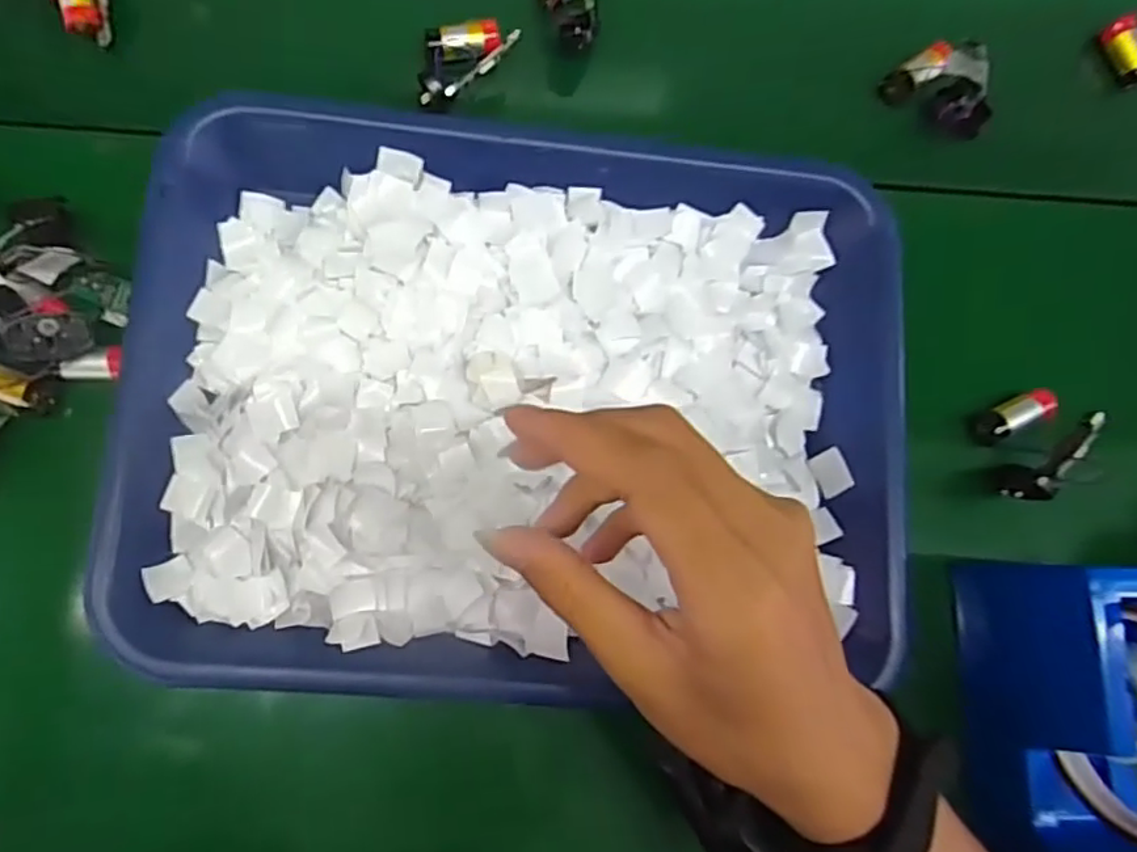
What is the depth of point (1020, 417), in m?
0.35
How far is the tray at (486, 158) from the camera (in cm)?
32.5
